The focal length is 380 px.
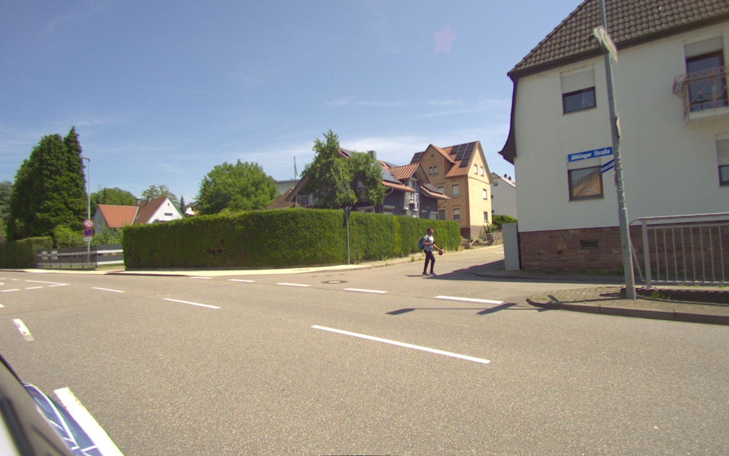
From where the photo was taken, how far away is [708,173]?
1051 centimetres

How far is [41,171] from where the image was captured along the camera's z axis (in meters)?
39.6

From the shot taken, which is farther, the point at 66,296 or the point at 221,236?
the point at 221,236

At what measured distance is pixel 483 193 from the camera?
176 ft

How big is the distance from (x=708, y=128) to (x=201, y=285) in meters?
15.9

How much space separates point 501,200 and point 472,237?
25.4 meters

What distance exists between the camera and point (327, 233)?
20.1 metres

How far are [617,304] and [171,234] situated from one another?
20623 mm

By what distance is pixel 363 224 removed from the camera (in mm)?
22497

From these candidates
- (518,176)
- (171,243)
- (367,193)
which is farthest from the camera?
(367,193)

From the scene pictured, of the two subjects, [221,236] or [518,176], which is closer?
[518,176]

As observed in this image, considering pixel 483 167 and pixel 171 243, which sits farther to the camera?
pixel 483 167

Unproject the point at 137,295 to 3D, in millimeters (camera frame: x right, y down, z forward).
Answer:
(-6307, 1900, 10789)

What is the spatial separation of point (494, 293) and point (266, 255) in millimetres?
12524

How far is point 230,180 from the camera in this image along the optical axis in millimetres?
65269

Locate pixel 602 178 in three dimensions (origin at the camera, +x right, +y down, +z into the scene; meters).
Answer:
(7.83, -1.49, 12.16)

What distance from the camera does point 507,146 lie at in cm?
1343

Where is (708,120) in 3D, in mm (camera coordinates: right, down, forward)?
(9670, -2861, 10485)

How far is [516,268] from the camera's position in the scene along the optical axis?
44.5 ft

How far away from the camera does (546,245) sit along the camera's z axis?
12904 millimetres

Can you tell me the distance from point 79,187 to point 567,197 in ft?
154

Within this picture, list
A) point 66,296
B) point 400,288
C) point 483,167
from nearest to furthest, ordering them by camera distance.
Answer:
point 400,288 < point 66,296 < point 483,167

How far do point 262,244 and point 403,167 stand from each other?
62.5 ft
